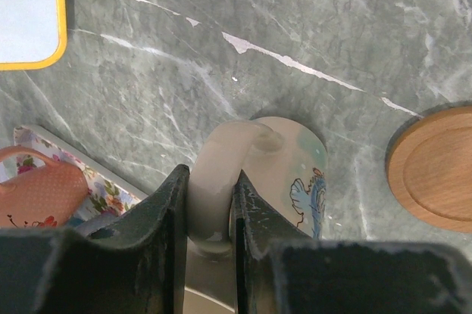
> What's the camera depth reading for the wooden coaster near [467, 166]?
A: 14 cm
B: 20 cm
B
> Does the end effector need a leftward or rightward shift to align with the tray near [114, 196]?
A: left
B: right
A
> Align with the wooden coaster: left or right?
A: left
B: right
B
